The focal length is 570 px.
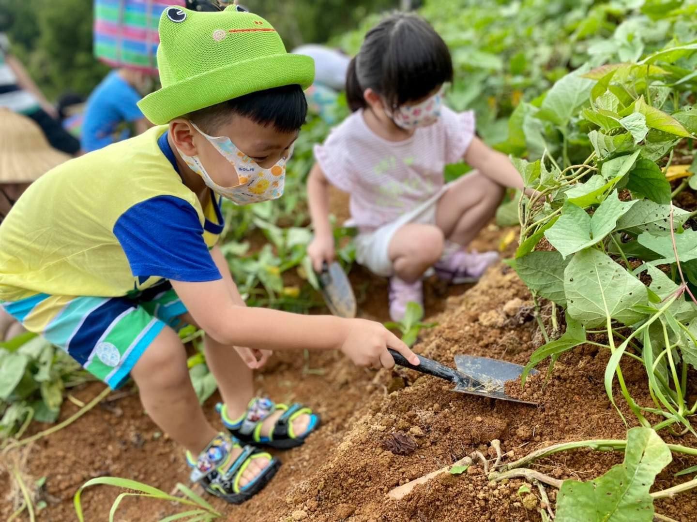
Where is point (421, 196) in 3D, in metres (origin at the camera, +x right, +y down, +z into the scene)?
(0.28, -0.25, 2.21)

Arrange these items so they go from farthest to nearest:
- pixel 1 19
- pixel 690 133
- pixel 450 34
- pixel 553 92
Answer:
1. pixel 1 19
2. pixel 450 34
3. pixel 553 92
4. pixel 690 133

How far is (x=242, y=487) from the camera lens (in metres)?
1.45

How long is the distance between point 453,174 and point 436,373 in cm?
125

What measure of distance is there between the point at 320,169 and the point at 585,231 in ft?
4.20

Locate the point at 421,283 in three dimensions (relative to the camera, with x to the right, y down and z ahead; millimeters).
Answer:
(285, 89, 2225)

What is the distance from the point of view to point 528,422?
1.11 meters

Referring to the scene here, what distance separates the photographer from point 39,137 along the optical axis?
242cm

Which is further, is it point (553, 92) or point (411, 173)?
point (411, 173)

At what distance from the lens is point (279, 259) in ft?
7.80

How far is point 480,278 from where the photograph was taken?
202 centimetres

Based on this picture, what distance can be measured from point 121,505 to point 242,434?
0.42 meters

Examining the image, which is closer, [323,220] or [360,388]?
[360,388]

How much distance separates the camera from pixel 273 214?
9.53 feet

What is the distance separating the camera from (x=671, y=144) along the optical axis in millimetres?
1199

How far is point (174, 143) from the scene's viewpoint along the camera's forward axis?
1190 mm

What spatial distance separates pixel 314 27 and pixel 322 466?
16.4 metres

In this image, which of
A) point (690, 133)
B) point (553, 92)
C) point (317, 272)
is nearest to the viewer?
point (690, 133)

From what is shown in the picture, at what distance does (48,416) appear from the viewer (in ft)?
6.46

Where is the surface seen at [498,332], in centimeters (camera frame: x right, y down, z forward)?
(37, 17, 140)

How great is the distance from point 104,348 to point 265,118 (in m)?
0.69

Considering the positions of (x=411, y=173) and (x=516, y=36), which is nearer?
(x=411, y=173)

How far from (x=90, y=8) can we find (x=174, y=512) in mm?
15032
